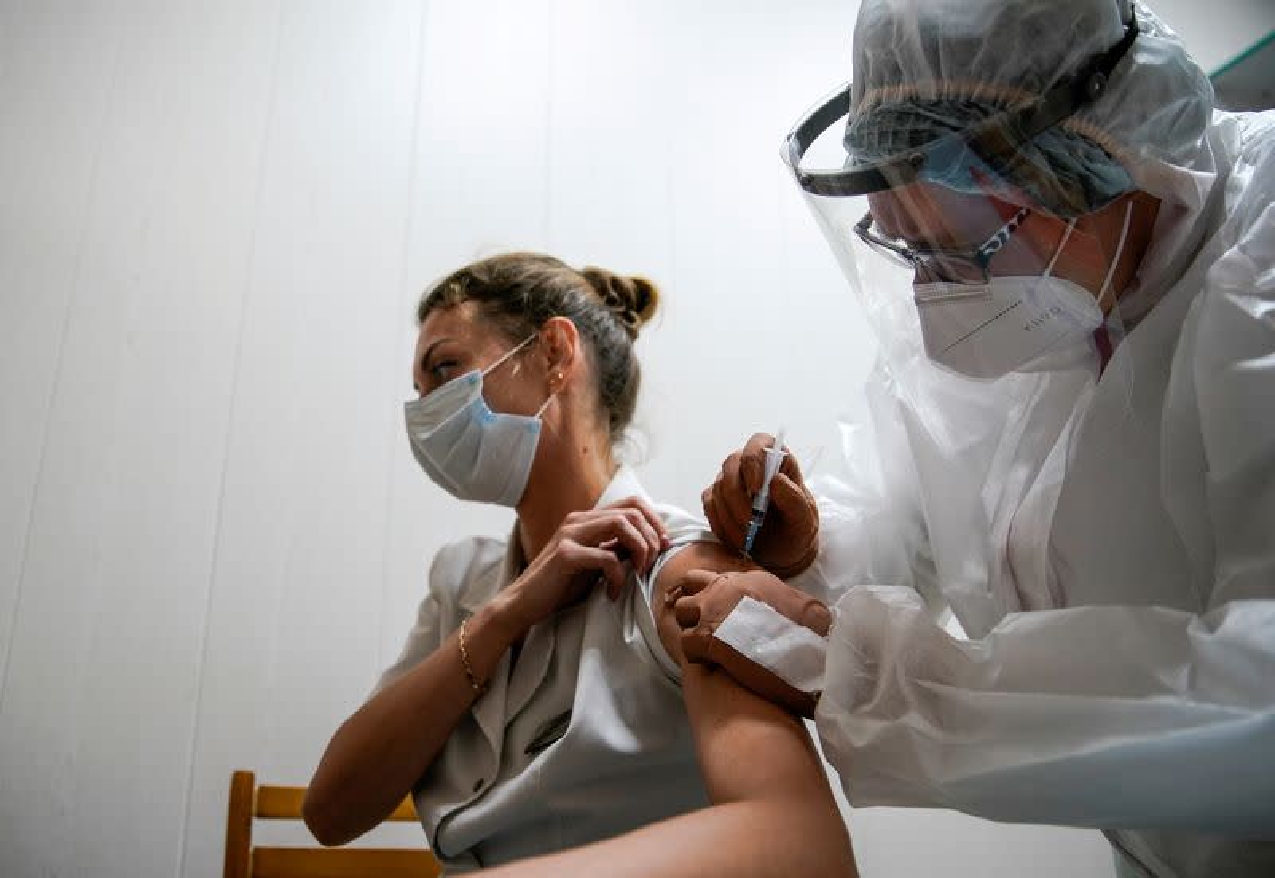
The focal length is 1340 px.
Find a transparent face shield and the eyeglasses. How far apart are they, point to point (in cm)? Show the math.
Transparent face shield: at (971, 238), depth ≈ 83.3 cm
Eyeglasses: at (941, 257), depth ≈ 85.1 cm
Gap across the image ≈ 1.7 cm
Depth gap = 85.1 − 83.3 = 1.8 cm
Straight-line distance = √(gap across the image² + depth gap²) = √(1.7² + 1.8²) = 2.5 cm
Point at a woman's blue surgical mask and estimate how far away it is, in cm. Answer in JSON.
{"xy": [474, 439], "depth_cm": 111.8}
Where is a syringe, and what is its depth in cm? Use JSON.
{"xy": [765, 491], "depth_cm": 93.2}
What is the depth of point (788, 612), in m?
0.833
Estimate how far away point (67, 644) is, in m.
1.396
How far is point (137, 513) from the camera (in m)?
1.464
